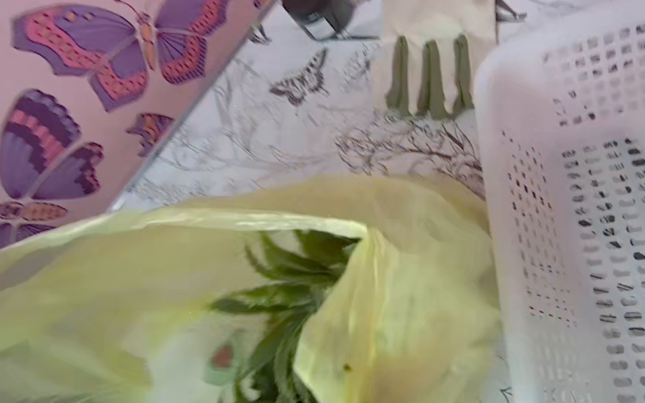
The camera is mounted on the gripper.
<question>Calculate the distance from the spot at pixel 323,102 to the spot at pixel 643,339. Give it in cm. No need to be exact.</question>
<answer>roughly 37 cm</answer>
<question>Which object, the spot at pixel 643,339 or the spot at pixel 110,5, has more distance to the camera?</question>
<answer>the spot at pixel 110,5</answer>
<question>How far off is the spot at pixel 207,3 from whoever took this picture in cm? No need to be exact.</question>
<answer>roughly 70 cm</answer>
